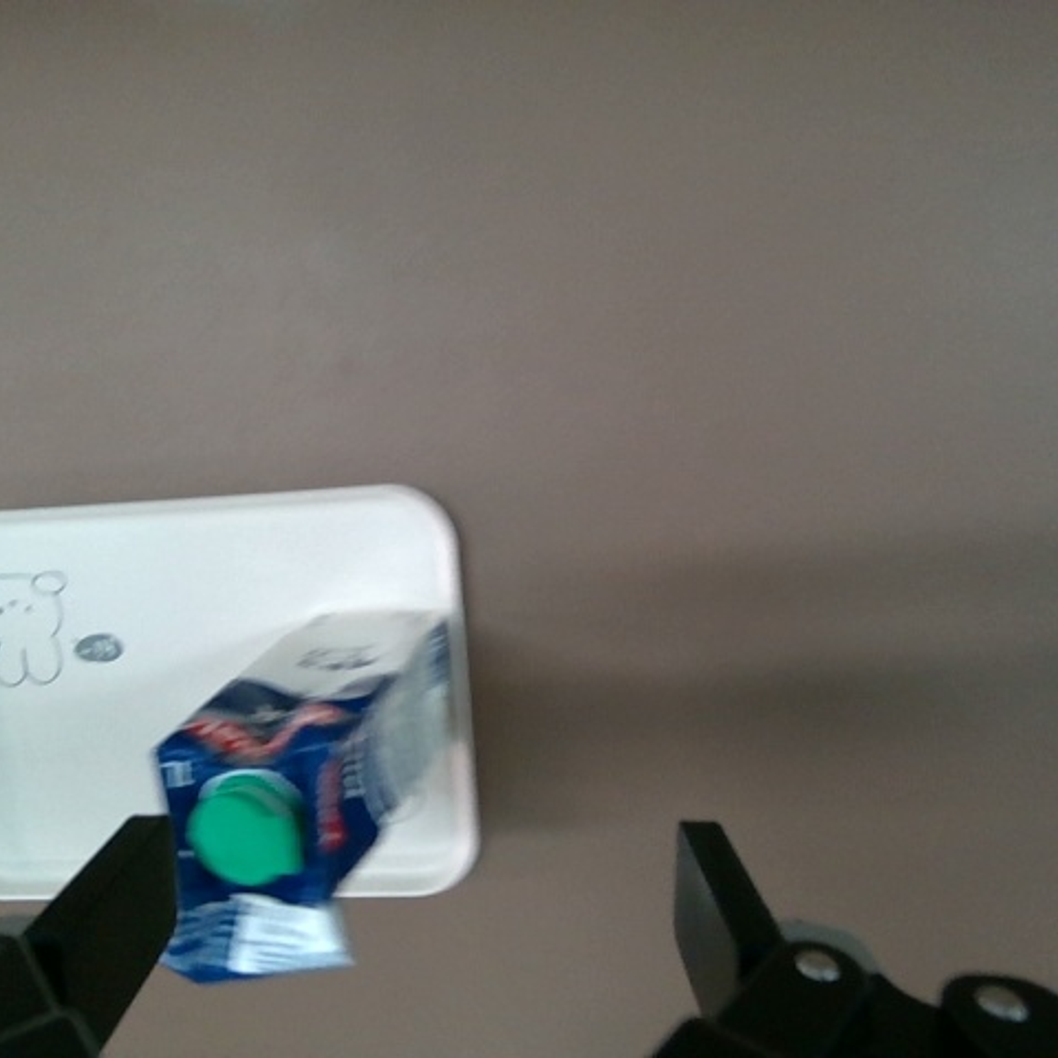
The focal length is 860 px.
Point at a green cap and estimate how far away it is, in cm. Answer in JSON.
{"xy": [243, 827], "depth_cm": 25.0}
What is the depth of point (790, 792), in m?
0.445
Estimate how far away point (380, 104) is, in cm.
42.0
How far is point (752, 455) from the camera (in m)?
0.424
